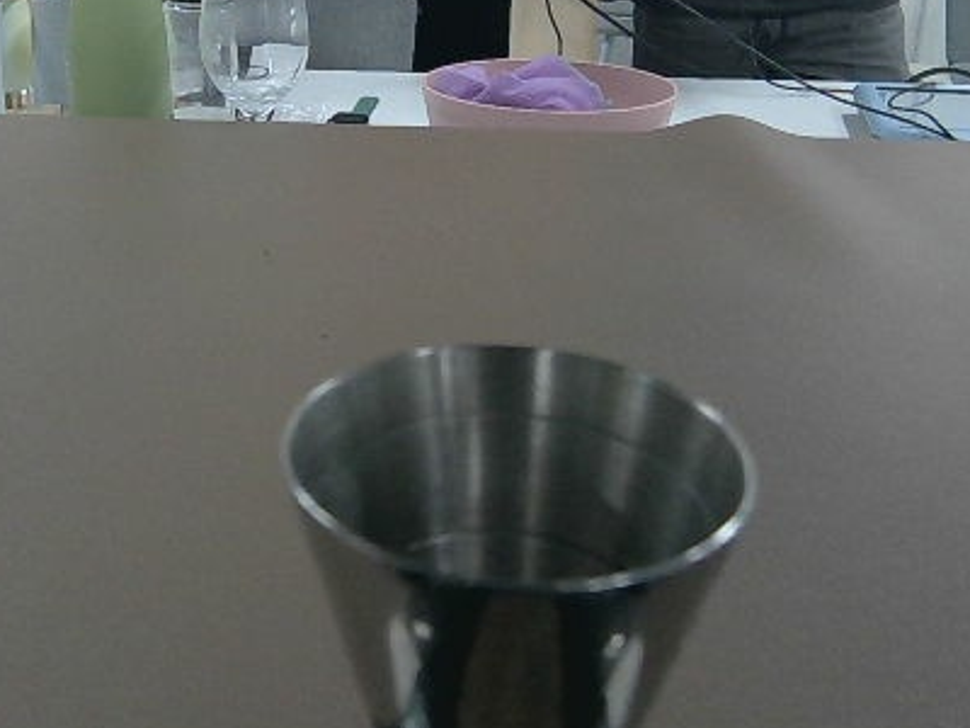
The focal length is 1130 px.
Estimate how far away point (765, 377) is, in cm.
38.7
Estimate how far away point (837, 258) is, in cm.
49.5
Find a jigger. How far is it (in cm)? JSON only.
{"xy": [522, 515], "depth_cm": 13.8}
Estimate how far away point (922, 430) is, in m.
0.352
